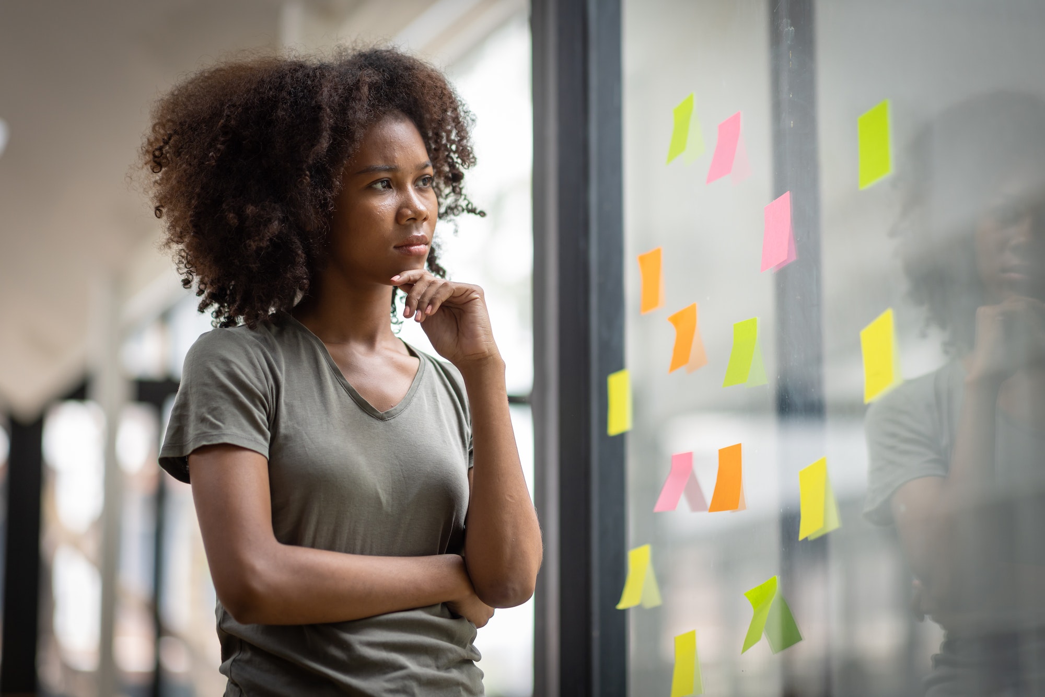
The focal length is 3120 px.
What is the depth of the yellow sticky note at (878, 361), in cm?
322.2
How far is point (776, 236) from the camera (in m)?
3.390
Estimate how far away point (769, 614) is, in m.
3.365
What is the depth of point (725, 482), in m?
3.466
